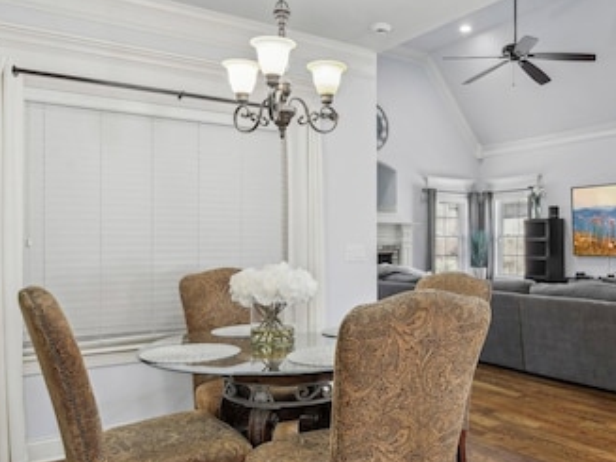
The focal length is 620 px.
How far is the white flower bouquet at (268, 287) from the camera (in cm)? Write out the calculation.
Opposite edges: (228, 285), (318, 284)
Actual size ≈ 36.4 cm
Size in the image = √((318 − 228)² + (285 − 284)²) = 90 px
Distance = focal length × actual size / size in the image = 620 × 36.4 / 90 = 250.8 cm
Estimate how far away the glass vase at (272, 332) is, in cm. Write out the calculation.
Opposite edges: (272, 303), (274, 369)
Actual size ≈ 27.8 cm
Size in the image = √((274 − 272)² + (369 − 303)²) = 66 px
Distance = focal length × actual size / size in the image = 620 × 27.8 / 66 = 261.2 cm
